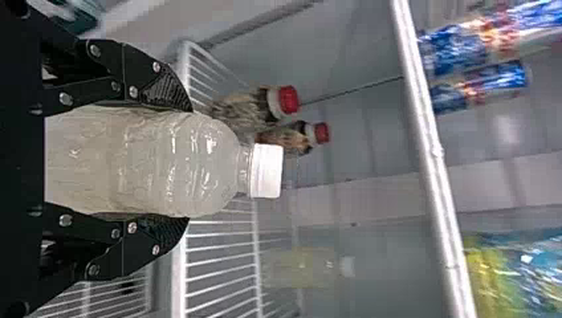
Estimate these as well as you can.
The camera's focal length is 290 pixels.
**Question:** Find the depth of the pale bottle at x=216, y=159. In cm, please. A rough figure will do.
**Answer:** 15 centimetres

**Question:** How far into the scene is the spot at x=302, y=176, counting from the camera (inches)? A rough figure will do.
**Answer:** 26 inches

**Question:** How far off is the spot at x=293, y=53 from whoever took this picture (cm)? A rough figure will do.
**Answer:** 49 centimetres

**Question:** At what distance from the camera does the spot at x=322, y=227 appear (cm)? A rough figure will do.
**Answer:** 62 centimetres

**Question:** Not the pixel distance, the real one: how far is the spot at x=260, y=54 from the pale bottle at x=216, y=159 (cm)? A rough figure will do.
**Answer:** 38 centimetres

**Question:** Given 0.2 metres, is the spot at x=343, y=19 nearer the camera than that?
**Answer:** no

